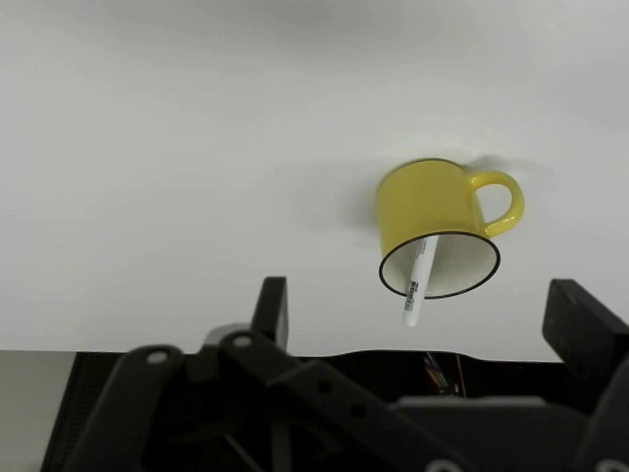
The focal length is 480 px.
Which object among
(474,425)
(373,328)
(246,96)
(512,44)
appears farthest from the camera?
(373,328)

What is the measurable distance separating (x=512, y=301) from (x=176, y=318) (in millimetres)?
426

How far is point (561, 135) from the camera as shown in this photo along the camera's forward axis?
0.384m

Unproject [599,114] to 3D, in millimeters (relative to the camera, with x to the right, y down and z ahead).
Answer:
(222, -94, 367)

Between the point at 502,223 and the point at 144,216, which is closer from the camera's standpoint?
the point at 502,223

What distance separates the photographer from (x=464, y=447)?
83 millimetres

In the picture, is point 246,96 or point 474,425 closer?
point 474,425

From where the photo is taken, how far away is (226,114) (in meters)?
0.365

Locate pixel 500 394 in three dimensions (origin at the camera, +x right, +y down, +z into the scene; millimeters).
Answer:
(402, 344, 1027)

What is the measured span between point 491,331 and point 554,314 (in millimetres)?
549

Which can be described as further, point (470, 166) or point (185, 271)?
point (185, 271)

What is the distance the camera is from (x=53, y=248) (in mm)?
496

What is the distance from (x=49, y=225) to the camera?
0.467m

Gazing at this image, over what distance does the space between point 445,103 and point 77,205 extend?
0.334 m

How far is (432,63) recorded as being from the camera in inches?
13.05

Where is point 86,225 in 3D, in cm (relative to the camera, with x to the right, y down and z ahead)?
(-21.9, -1.0, 46.8)

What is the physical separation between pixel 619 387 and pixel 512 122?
0.323 m

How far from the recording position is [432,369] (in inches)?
40.02

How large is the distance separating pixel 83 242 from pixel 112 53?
230mm

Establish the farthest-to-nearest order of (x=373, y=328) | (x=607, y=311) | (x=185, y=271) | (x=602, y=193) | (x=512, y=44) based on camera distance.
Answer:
1. (x=373, y=328)
2. (x=185, y=271)
3. (x=602, y=193)
4. (x=512, y=44)
5. (x=607, y=311)

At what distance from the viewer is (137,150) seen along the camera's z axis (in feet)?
1.289

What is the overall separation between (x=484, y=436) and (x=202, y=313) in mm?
556

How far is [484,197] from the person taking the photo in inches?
17.27
